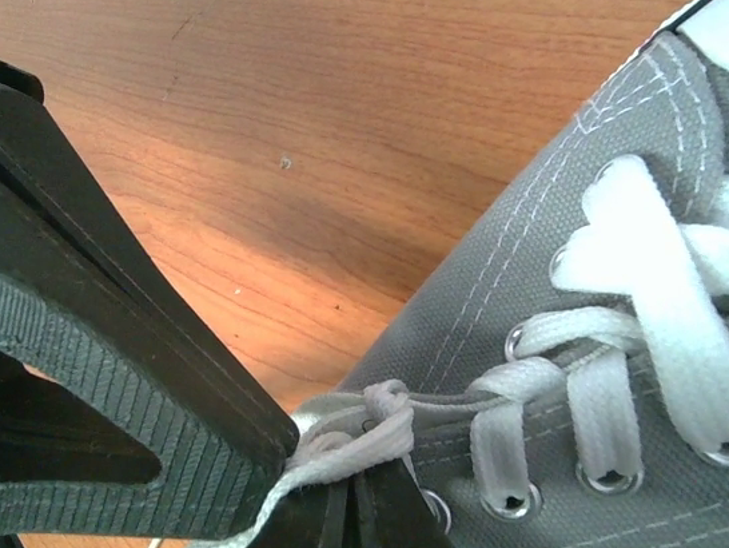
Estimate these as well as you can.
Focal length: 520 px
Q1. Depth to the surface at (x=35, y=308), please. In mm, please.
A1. 61

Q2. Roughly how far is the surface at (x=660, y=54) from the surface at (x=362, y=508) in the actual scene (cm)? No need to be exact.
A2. 9

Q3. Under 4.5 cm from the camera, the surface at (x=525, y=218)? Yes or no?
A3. No

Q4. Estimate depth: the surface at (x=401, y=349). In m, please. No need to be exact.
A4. 0.10

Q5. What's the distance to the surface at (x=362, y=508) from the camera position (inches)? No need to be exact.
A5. 3

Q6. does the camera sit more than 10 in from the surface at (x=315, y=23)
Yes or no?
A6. No

